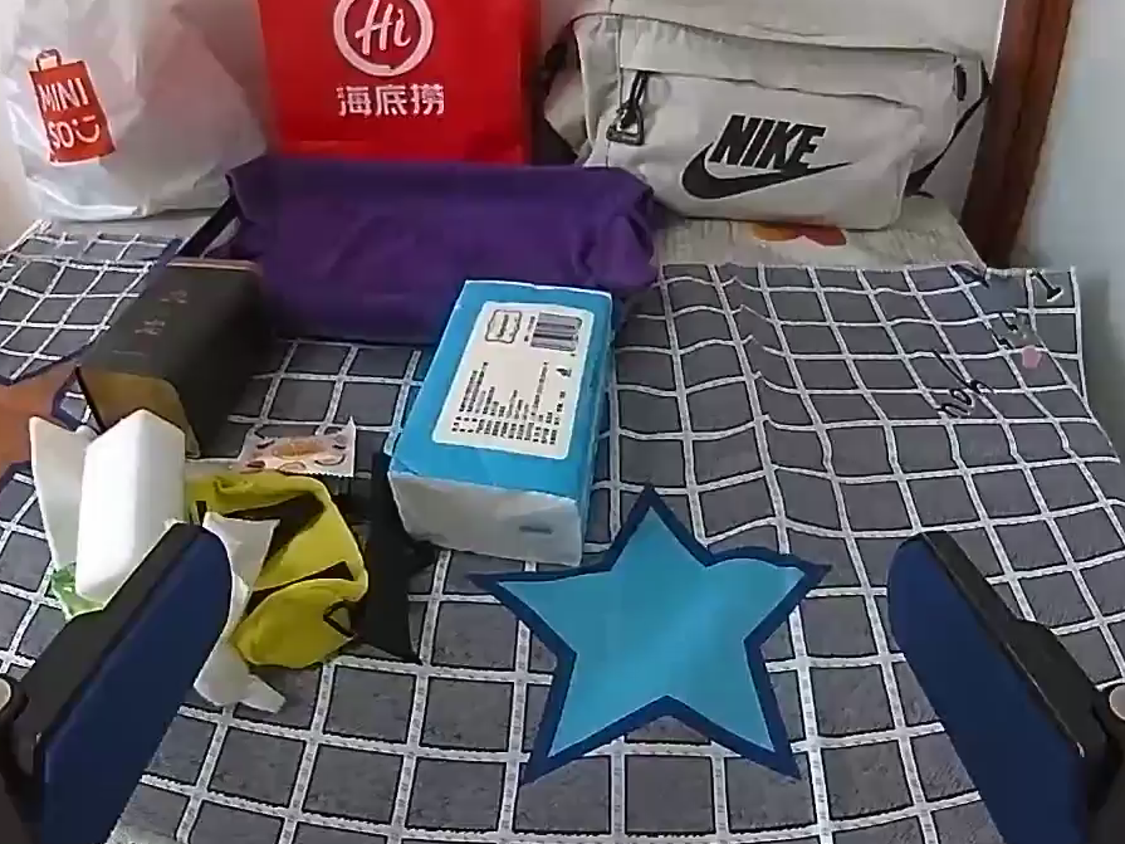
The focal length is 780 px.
Scanning the image column by column from left to right, which do you reach first, the blue tissue pack or the yellow pouch?
Answer:
the yellow pouch
If I poke the right side of the blue star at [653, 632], as seen in the image, does it move closer to the yellow pouch?
Answer:
yes
